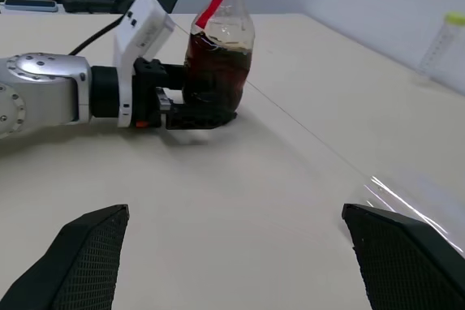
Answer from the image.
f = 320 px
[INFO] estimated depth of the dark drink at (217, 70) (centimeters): 31.5
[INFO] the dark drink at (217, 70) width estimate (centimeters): 6.4
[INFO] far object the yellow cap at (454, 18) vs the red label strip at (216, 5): yellow cap
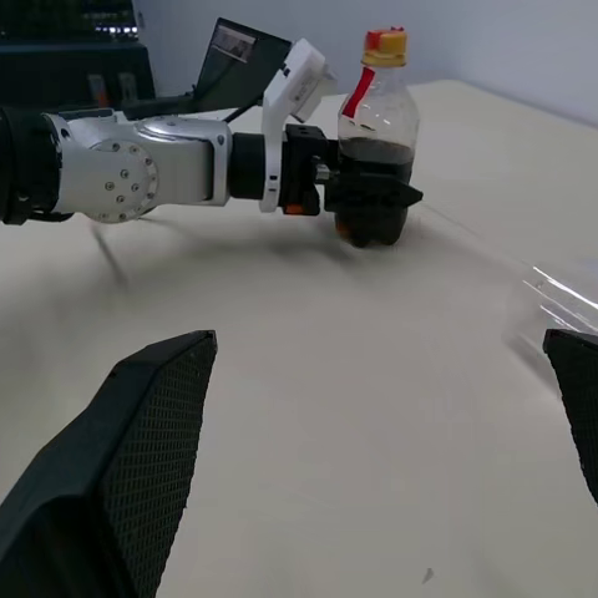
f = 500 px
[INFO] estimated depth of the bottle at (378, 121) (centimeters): 36.4
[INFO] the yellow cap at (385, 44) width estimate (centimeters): 2.8
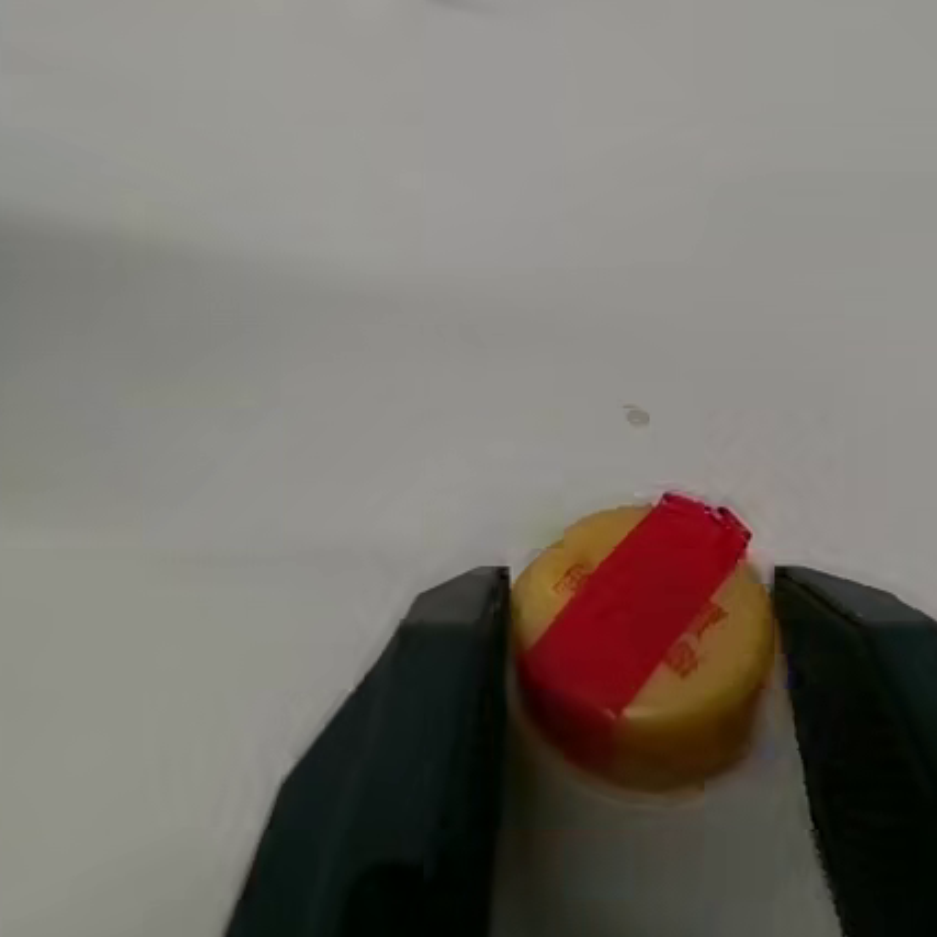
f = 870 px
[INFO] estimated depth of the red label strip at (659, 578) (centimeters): 9.2
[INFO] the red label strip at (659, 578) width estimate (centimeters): 1.1
